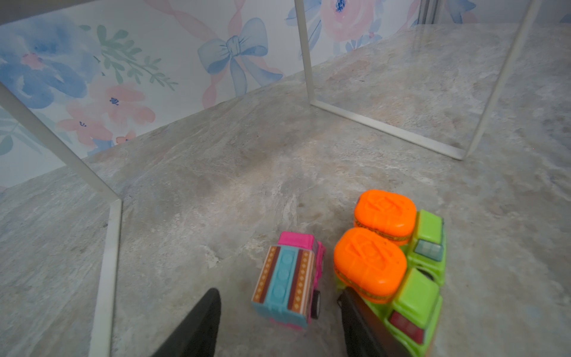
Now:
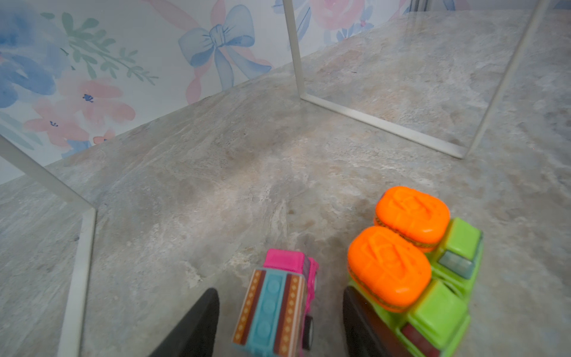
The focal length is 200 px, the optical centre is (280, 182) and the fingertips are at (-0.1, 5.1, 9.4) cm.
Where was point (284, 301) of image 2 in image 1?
[296, 270]
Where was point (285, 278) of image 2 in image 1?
[297, 253]
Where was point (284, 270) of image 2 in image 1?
[296, 247]
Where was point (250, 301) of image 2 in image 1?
[267, 270]
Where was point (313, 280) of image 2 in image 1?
[320, 261]
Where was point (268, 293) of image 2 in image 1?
[283, 264]
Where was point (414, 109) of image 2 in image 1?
[418, 115]
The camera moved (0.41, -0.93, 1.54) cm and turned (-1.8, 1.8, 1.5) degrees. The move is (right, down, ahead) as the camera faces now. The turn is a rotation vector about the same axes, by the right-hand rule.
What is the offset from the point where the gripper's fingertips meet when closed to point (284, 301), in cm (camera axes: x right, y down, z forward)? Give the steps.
Match in image 1: (296, 270)
Lens distortion: small
Corrected for the turn = (296, 270) rotated by (1.8, -1.8, -1.5) degrees = (292, 262)
Shift in y = 262 - 301 = -39 px
Pixels from centre = 262 - 182 = 80 px
Depth = (focal length × move down - pixels from centre × move ahead) / shift = (200 × (-0.93) - 80 × 1.54) / (-39) = (-186 - 123.2) / (-39) = -309.2 / (-39) = 7.9 cm
Right of the camera ≈ 0.1 cm
Down from the camera ≈ 4.4 cm
Offset = (right, down, depth) - fingertips = (0.1, 4.4, 7.9) - (-0.1, 5.1, 9.4) = (0.2, -0.7, -1.5) cm
Would closing now pinch that exact spot? maybe
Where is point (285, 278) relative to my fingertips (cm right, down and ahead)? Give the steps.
Match in image 1: (297, 253)
Lens distortion: small
Corrected for the turn = (297, 253) rotated by (1.8, -1.8, -1.5) degrees = (292, 245)
Shift in y = 245 - 278 = -33 px
Pixels from centre = 245 - 182 = 63 px
Depth = (focal length × move down - pixels from centre × move ahead) / shift = (200 × (-0.93) - 63 × 1.54) / (-33) = (-186 - 97.02) / (-33) = -283.02 / (-33) = 8.6 cm
Right of the camera ≈ 0.2 cm
Down from the camera ≈ 3.9 cm
Offset = (right, down, depth) - fingertips = (0.2, 3.9, 8.6) - (-0.1, 5.1, 9.4) = (0.3, -1.2, -0.8) cm
Would closing now pinch that exact spot? maybe
